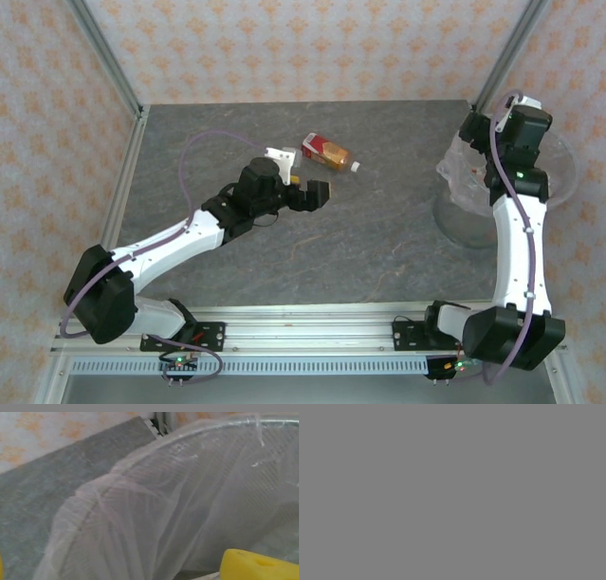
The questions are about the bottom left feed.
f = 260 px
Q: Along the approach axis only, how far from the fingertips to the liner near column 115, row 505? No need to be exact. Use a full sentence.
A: Ignoring sideways offset, the liner near column 115, row 505 is ahead of the fingertips along the gripper's pointing direction by 8 centimeters.
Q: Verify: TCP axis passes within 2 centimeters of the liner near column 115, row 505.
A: no
